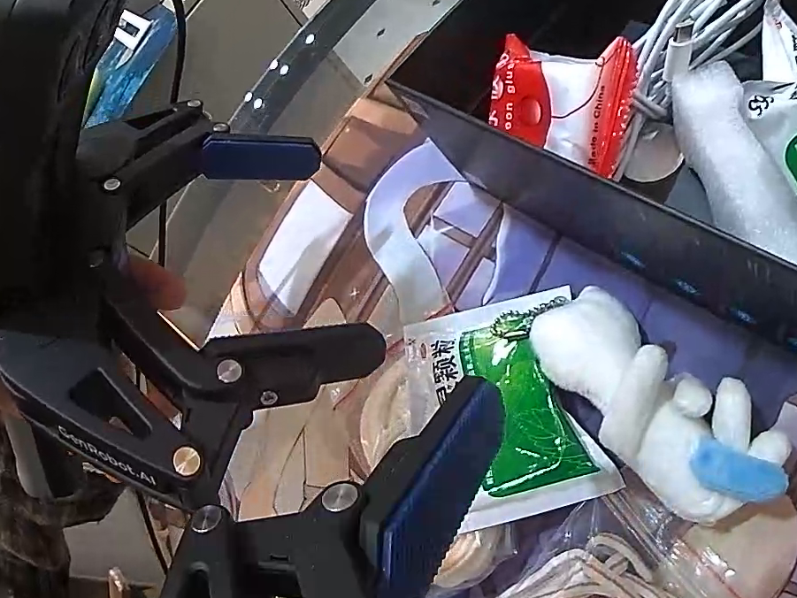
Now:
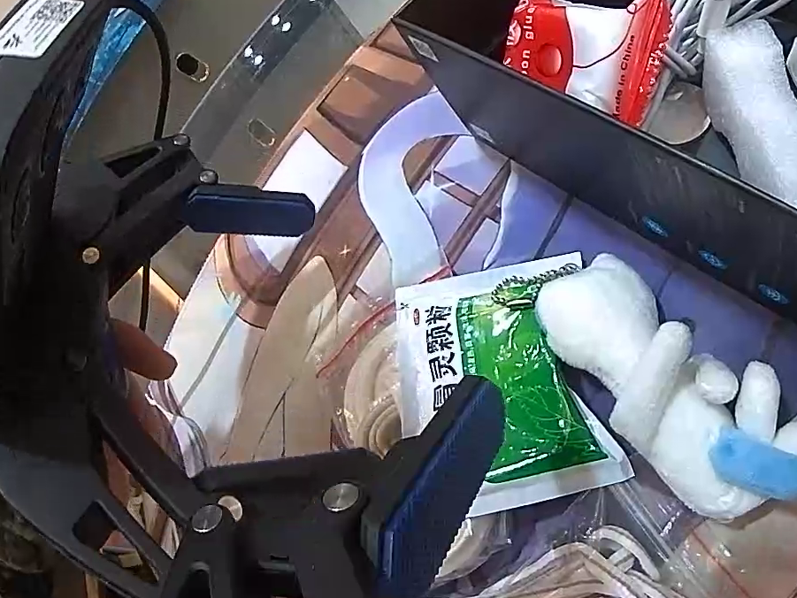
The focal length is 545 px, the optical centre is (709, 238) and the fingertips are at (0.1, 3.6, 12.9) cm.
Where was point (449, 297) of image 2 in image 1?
[453, 332]
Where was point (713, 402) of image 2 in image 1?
[691, 416]
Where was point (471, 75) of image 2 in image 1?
[458, 130]
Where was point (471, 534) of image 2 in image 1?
[479, 545]
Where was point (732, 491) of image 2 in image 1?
[713, 496]
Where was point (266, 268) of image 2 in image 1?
[281, 311]
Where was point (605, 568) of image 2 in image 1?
[601, 571]
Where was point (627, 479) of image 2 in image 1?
[619, 489]
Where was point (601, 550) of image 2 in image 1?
[598, 555]
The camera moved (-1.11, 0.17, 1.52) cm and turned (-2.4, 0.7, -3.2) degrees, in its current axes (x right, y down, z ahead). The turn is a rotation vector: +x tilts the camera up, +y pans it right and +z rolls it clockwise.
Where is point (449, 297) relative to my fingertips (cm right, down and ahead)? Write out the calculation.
Match in image 1: (453, 332)
Lens distortion: too large to triangulate
Estimated depth ≈ 16.7 cm
Right of the camera ≈ -8.7 cm
Down from the camera ≈ 2.0 cm
From the fingertips = (right, down, depth) - fingertips = (-8.7, 2.0, 16.7) - (0.1, 3.6, 12.9) = (-8.8, -1.6, 3.8) cm
Between the fingers? no
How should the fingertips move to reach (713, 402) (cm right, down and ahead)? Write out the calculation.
Match in image 1: (691, 416)
Lens distortion: small
Without the rotation = (691, 416) rotated by (2.4, -0.7, 3.2) degrees = (675, 390)
Parallax in x = 675 - 713 = -38 px
Pixels from centre = 675 - 709 = -34 px
Depth = (focal length · move right - pixels from centre · move ahead) / parallax = (545 · (-1.11) - (-34) · 1.52) / (-38) = (-604.95 - (-51.68)) / (-38) = -553.27 / (-38) = 14.6 cm
Right of the camera = (x - centre x) · depth / focal length = (713 - 709) · 14.6 / 545 = 0.1 cm
Down from the camera = (y - centre y) · depth / focal length = (402 - 238) · 14.6 / 545 = 4.4 cm
From the fingertips = (right, down, depth) - fingertips = (0.1, 4.4, 14.6) - (0.1, 3.6, 12.9) = (0.0, 0.8, 1.7) cm
Between the fingers? maybe
